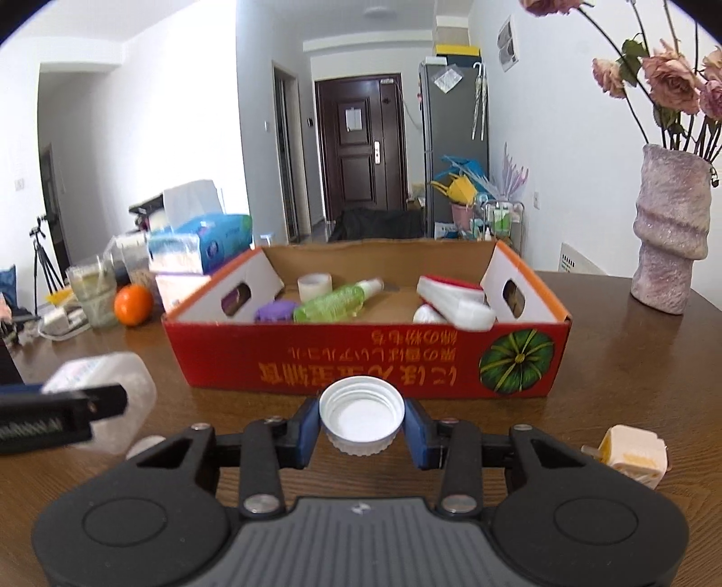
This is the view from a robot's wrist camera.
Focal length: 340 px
the surface at <583, 434> vs the surface at <376, 160> nearer camera: the surface at <583, 434>
the surface at <385, 362> vs the surface at <261, 182> nearer camera: the surface at <385, 362>
the surface at <534, 391> vs the surface at <164, 87> nearer camera: the surface at <534, 391>
the surface at <491, 135> range from camera: 2.28 m
